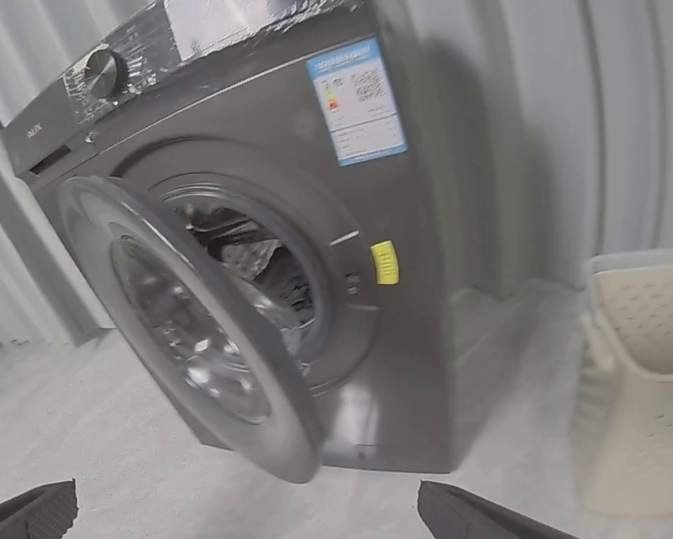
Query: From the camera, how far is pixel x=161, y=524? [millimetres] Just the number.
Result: 638
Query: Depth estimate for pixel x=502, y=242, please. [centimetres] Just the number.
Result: 94.6
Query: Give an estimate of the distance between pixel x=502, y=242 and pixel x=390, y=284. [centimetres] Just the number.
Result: 62.7
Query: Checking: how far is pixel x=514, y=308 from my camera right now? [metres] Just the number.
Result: 1.016
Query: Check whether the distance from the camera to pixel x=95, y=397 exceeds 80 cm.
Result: yes
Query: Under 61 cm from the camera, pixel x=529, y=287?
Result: no
